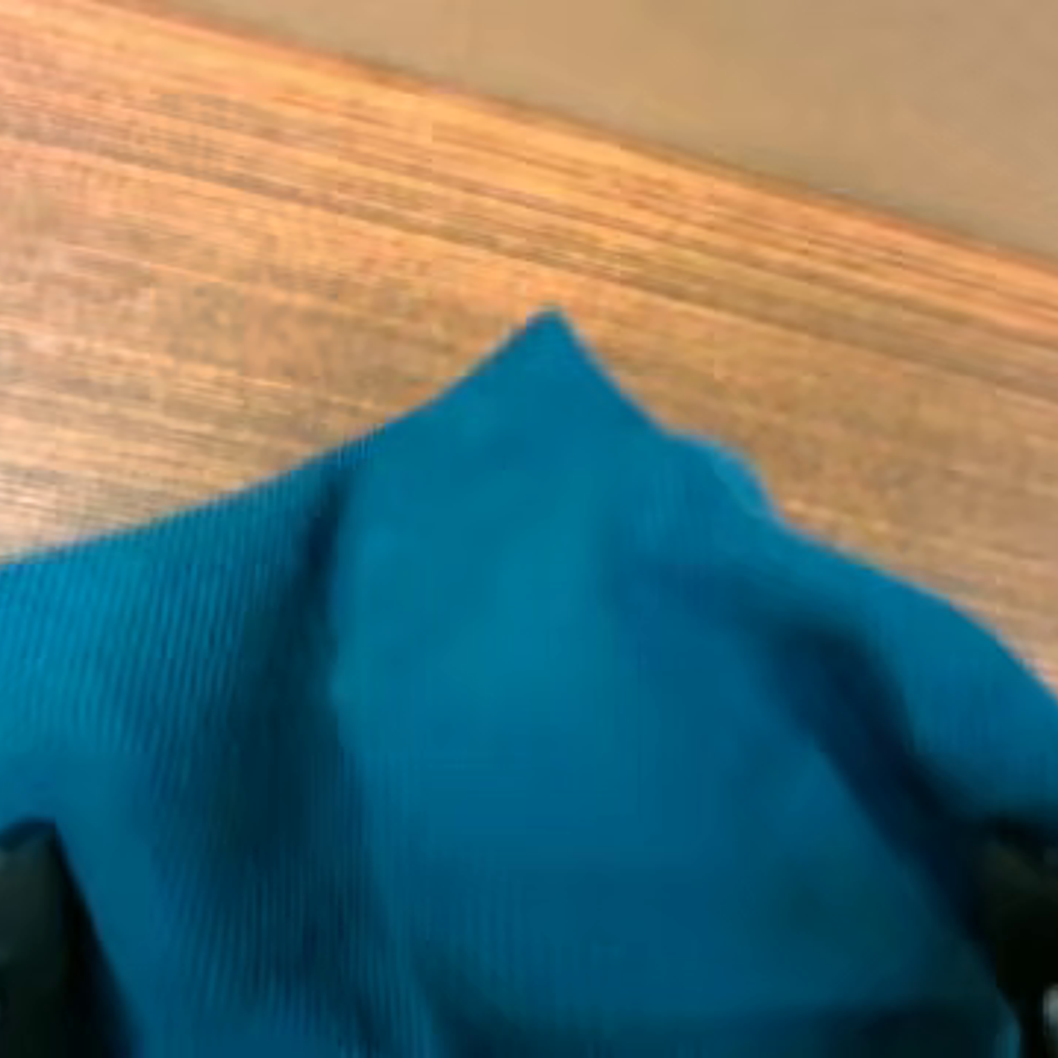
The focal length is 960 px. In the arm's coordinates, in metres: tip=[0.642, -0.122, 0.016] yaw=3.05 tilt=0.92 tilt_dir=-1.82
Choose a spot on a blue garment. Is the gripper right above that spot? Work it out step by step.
Blue garment: pixel (515, 765)
Spot straight below the gripper: (489, 885)
Error right in the image ≈ 0.004 m
Error up in the image ≈ 0.013 m
Image right, in the arm's axes = (cos(yaw), sin(yaw)) = (cos(3.05), sin(3.05)) = (-0.996, 0.091)
Image up, in the arm's axes = (-sin(yaw), cos(yaw)) = (-0.091, -0.996)
Move = error right · image right + error up · image up = 0.004 · (-0.996, 0.091) + 0.013 · (-0.091, -0.996) = (-0.005, -0.013) m
Goal = tip + move = (0.642, -0.122) + (-0.005, -0.013) = (0.637, -0.135) m
Length of the move = √((-0.005)² + (-0.013)²) = 0.014 m
Lined up (within 0.02 m)? 0.014 < 0.02, so yes
